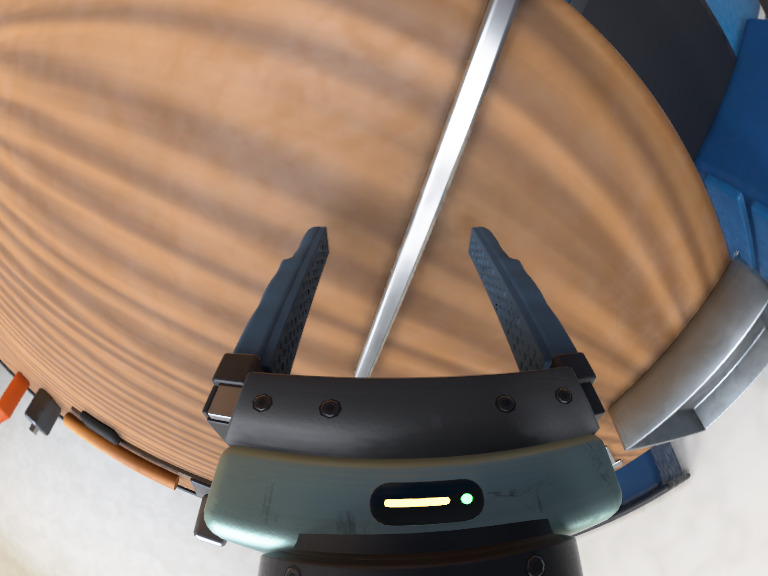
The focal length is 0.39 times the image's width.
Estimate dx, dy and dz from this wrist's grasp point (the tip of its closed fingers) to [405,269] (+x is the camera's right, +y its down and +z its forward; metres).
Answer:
(0.005, 0.016, 0.026)

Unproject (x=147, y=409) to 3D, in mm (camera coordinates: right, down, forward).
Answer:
(-406, 209, 366)

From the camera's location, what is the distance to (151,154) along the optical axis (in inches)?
5.83

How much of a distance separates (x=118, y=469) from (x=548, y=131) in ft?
23.07

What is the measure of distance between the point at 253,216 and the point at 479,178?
0.15 meters

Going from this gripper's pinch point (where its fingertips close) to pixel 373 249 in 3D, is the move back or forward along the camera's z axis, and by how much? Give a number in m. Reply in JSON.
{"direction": "forward", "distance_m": 0.029}

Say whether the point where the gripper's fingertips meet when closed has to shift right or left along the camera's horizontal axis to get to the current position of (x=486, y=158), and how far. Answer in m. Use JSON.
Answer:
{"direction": "right", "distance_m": 0.052}

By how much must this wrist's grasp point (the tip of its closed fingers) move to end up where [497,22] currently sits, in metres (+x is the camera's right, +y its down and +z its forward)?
(0.050, -0.110, -0.064)

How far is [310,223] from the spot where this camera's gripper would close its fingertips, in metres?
0.06

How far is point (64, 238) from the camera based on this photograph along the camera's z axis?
0.18 metres

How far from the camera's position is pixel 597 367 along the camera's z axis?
275 millimetres

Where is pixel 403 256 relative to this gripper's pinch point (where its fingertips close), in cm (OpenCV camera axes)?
(0.3, 0.8, 2.0)

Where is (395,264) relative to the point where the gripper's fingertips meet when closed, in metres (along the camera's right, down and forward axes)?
(-0.001, 0.013, 0.025)

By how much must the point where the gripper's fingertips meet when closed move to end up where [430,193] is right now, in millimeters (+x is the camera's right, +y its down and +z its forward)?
(18, -26, -4)

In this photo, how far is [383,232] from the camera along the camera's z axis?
0.615ft

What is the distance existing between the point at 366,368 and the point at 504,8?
0.903ft

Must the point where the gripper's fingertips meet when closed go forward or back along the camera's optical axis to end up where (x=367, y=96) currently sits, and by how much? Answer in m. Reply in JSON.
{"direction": "back", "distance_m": 0.027}

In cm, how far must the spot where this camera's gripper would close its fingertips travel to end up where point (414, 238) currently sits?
1.6

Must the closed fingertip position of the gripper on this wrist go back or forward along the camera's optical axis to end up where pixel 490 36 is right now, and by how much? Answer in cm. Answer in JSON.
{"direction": "back", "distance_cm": 5.8}

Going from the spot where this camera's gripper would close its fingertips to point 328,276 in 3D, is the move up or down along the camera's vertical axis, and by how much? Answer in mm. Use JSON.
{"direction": "down", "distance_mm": 20}
